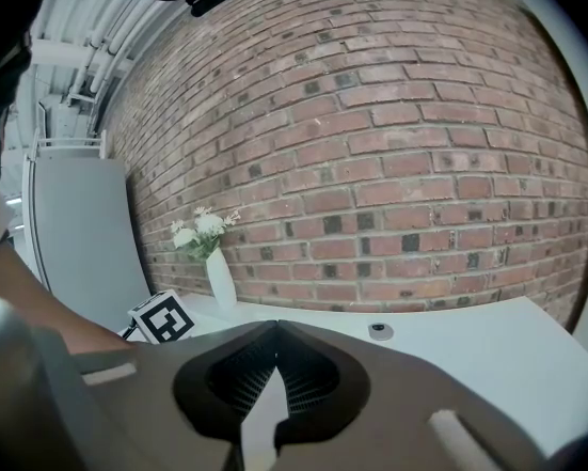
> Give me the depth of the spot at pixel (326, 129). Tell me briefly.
The camera sees the spot at pixel (326, 129) at a depth of 34.6 cm.
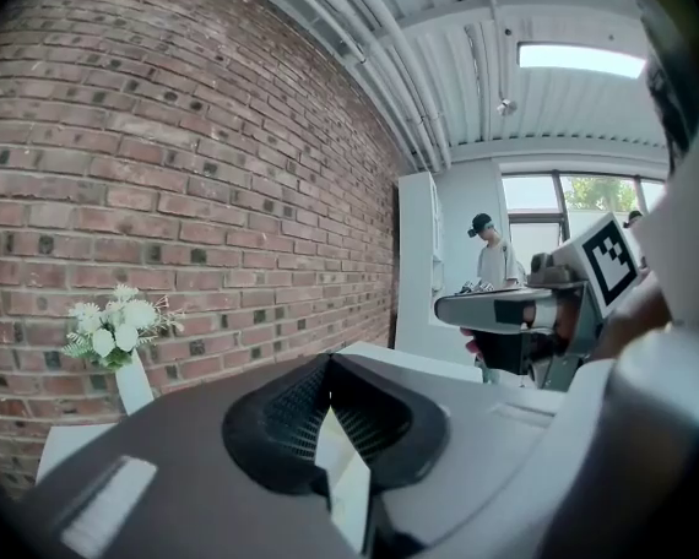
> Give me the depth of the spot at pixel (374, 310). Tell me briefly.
The camera sees the spot at pixel (374, 310) at a depth of 122.2 cm.
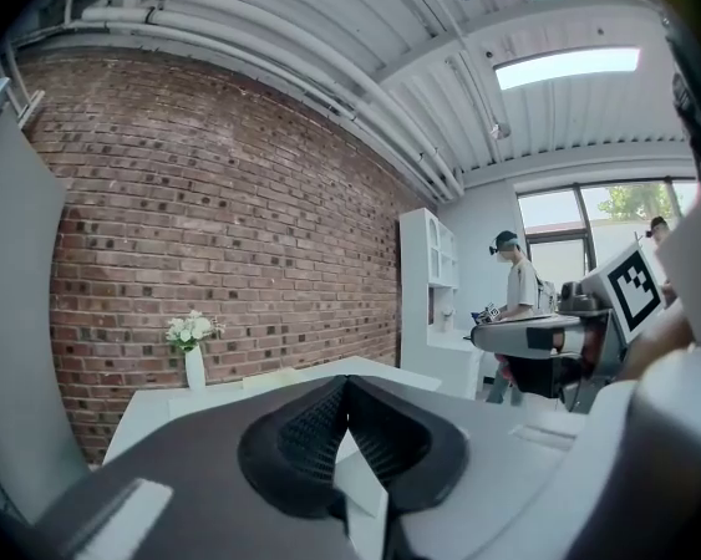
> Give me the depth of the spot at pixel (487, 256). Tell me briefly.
The camera sees the spot at pixel (487, 256) at a depth of 216.1 cm.
